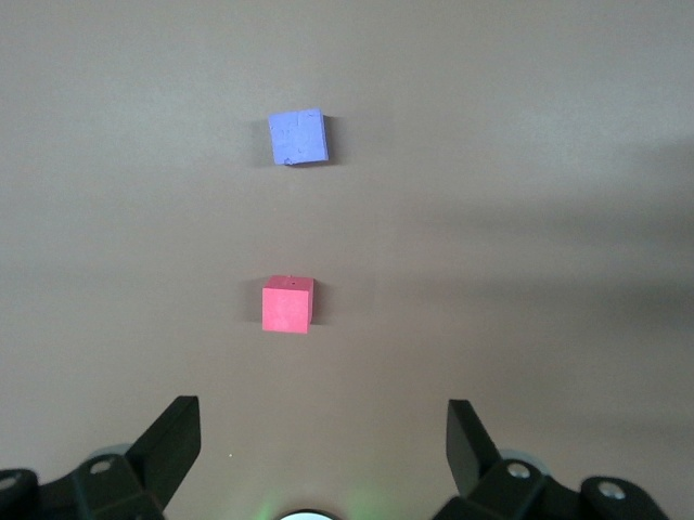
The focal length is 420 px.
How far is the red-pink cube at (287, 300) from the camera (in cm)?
58.8
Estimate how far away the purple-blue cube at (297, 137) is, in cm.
50.2
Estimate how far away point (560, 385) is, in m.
0.627
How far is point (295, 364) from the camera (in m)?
0.626
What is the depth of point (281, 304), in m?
0.545
